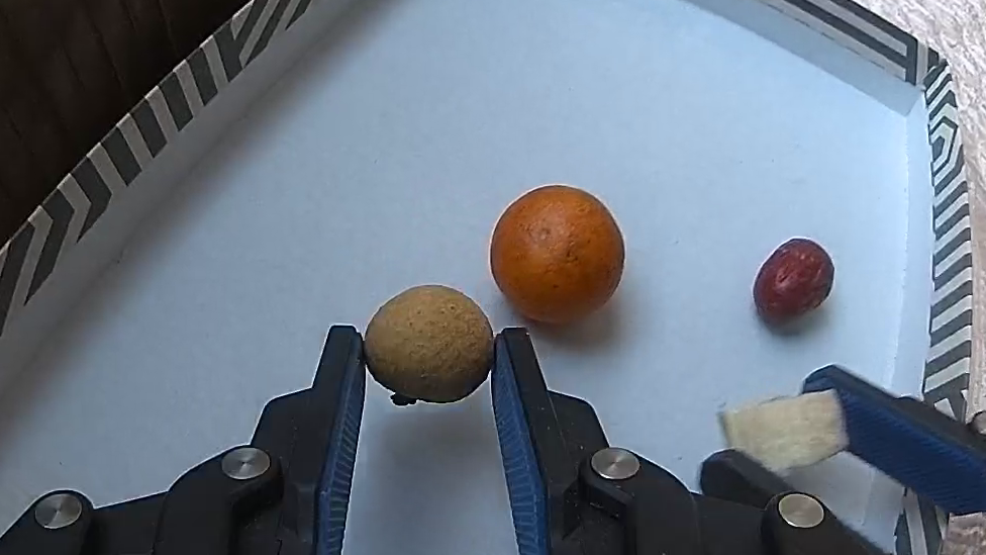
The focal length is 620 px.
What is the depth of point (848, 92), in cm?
21.1
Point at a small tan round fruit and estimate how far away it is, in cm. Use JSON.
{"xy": [428, 342], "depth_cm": 11.0}
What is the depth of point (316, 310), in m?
0.155
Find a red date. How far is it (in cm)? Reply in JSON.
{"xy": [792, 279], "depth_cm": 14.6}
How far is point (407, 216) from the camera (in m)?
0.171
